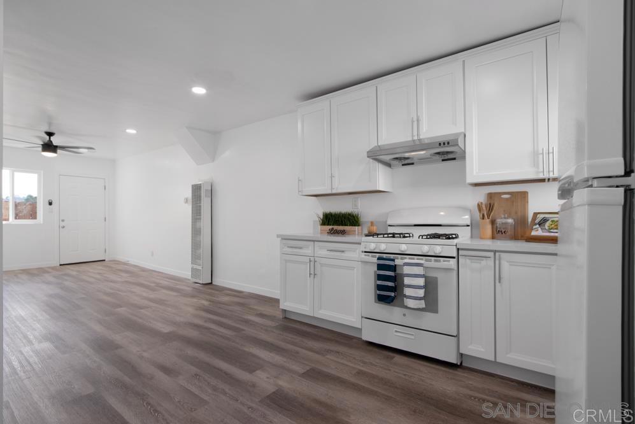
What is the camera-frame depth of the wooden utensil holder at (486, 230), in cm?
267.0
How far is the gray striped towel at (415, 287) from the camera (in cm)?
241.2
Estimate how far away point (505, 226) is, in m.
2.635
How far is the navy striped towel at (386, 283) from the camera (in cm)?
257.2
